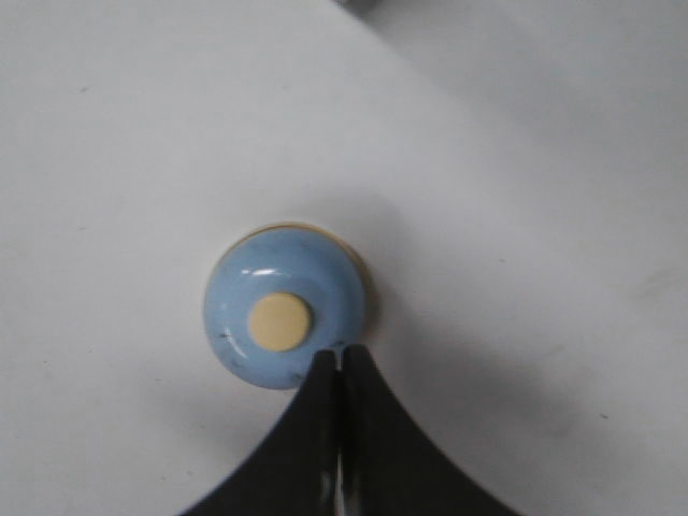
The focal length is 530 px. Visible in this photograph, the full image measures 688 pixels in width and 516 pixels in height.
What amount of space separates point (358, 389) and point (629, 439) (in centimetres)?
18.4

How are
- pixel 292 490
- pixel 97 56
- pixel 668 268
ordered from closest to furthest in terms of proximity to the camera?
pixel 292 490 < pixel 97 56 < pixel 668 268

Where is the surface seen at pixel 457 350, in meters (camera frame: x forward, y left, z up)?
(0.216, -0.048, -0.043)

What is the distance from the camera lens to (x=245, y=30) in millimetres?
203

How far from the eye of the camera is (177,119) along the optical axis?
20.3 cm

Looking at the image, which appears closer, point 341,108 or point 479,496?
point 479,496

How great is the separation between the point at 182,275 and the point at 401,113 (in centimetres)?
10.7

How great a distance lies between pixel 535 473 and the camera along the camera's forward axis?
0.728ft

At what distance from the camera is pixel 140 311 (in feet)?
0.676

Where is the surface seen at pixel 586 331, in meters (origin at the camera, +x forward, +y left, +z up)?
(0.219, -0.101, -0.035)

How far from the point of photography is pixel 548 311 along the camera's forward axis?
217mm

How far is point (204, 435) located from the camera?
0.211 metres

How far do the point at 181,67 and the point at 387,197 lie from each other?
0.305 ft

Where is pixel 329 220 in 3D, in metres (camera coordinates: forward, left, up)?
(0.210, 0.004, 0.010)

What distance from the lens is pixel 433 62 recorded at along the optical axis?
208 millimetres

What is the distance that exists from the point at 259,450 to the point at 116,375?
0.152 meters

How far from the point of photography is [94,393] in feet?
0.677

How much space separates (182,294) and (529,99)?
0.157 metres

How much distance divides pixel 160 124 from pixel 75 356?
95mm

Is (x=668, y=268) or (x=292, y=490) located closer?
(x=292, y=490)

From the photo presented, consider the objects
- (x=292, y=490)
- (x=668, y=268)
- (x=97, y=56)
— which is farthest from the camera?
(x=668, y=268)

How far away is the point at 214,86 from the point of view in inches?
8.00

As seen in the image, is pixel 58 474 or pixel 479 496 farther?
pixel 58 474
